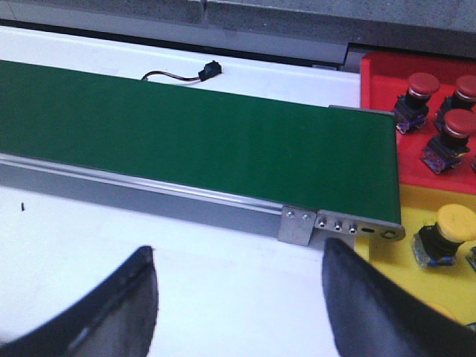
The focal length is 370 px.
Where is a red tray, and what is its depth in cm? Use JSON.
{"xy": [379, 74], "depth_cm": 57.7}
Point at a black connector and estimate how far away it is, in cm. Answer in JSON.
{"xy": [210, 71], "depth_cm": 57.7}
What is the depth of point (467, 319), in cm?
35.2
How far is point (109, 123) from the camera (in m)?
0.42
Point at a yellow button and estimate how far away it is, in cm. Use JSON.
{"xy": [454, 223], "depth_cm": 33.0}
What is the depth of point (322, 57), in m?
0.59
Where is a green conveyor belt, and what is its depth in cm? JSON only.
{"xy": [193, 141], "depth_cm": 40.5}
